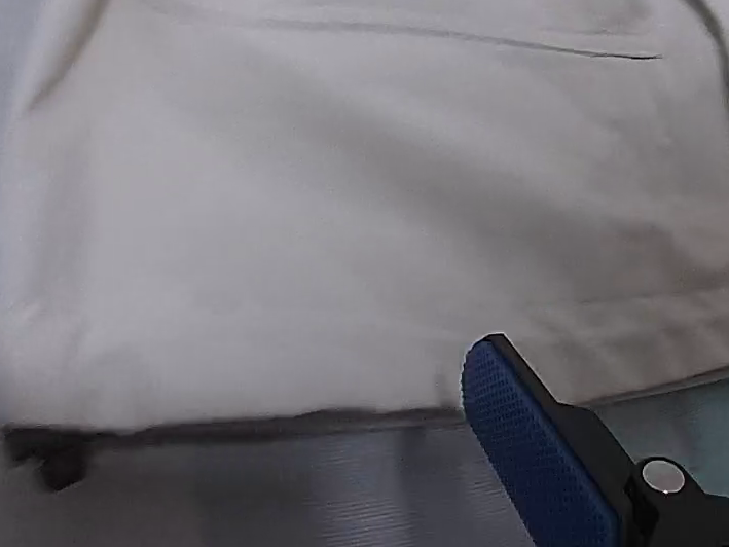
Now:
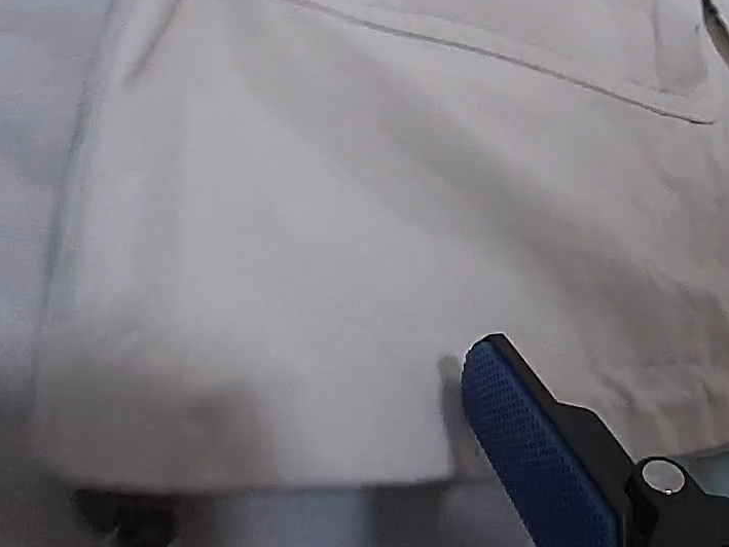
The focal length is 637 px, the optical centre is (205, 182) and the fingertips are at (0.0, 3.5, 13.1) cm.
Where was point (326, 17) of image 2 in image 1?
[226, 26]
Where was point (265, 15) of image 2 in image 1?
[170, 35]
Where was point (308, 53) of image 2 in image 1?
[211, 61]
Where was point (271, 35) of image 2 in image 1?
[176, 50]
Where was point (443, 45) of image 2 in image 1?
[344, 30]
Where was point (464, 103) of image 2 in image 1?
[365, 79]
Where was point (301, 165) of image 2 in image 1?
[205, 158]
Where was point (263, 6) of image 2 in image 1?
[167, 27]
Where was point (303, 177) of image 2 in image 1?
[208, 169]
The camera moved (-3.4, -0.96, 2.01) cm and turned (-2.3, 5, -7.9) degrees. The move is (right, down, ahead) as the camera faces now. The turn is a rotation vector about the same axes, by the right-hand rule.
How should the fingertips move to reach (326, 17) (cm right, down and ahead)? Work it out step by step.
Match in image 1: (226, 26)
Lens distortion: small
With the camera's turn undone = (226, 26) rotated by (2.3, -5, 7.9) degrees = (194, -1)
Parallax in x = 194 − 326 = -132 px
Pixels from centre = 194 − 205 = -11 px
Depth = (focal length × move right − pixels from centre × move ahead) ÷ parallax = (637 × (-3.4) − (-11) × 2.01) ÷ (-132) = (-2165.8 − (-22.11)) ÷ (-132) = -2143.69 ÷ (-132) = 16.2 cm
Right of the camera ≈ 3.2 cm
Down from the camera ≈ -4.4 cm
From the fingertips = (right, down, depth) − fingertips = (3.2, -4.4, 16.2) − (0.0, 3.5, 13.1) = (3.2, -7.9, 3.1) cm
Between the fingers? no
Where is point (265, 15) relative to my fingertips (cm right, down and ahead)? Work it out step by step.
Match in image 1: (170, 35)
Lens distortion: small
With the camera's turn undone = (170, 35) rotated by (2.3, -5, 7.9) degrees = (136, -1)
Parallax in x = 136 − 265 = -129 px
Pixels from centre = 136 − 205 = -69 px
Depth = (focal length × move right − pixels from centre × move ahead) ÷ parallax = (637 × (-3.4) − (-69) × 2.01) ÷ (-129) = (-2165.8 − (-138.69)) ÷ (-129) = -2027.11 ÷ (-129) = 15.7 cm
Right of the camera = (x − centre x) × depth ÷ focal length = (265 − 205) × 15.7 ÷ 637 = 1.5 cm
Down from the camera = (y − centre y) × depth ÷ focal length = (15 − 182) × 15.7 ÷ 637 = -4.1 cm
From the fingertips = (right, down, depth) − fingertips = (1.5, -4.1, 15.7) − (0.0, 3.5, 13.1) = (1.5, -7.6, 2.6) cm
Between the fingers? no
